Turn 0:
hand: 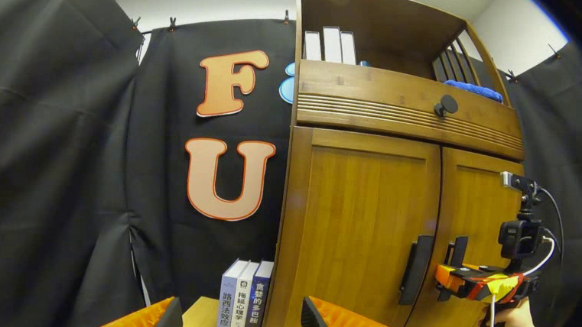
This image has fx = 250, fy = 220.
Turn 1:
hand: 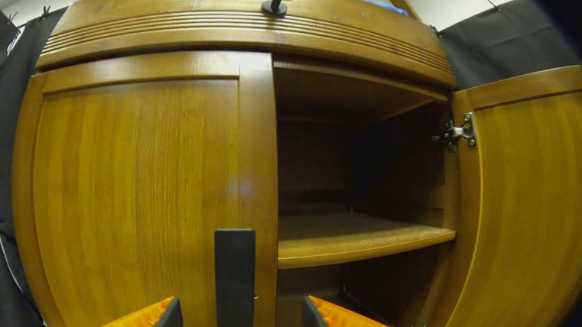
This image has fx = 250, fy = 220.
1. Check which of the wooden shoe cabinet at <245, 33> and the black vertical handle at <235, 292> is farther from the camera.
wooden shoe cabinet
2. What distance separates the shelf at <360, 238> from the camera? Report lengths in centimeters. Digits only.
29.5
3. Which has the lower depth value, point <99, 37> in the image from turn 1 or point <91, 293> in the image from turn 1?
point <91, 293> in the image from turn 1
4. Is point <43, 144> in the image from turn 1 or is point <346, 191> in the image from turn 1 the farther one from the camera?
point <346, 191> in the image from turn 1
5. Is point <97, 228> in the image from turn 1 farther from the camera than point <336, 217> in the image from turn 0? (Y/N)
N.
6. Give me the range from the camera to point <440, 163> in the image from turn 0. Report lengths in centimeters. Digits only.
39.8
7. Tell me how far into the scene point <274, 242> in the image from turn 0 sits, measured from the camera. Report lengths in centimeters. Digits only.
81.2
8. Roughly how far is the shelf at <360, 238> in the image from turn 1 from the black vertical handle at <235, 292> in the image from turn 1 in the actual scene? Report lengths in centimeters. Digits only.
18.9
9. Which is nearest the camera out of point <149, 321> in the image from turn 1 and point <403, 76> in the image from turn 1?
point <149, 321> in the image from turn 1
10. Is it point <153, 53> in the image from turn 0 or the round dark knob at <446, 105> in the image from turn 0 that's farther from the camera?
point <153, 53> in the image from turn 0
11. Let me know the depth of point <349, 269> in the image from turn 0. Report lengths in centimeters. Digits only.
37.1
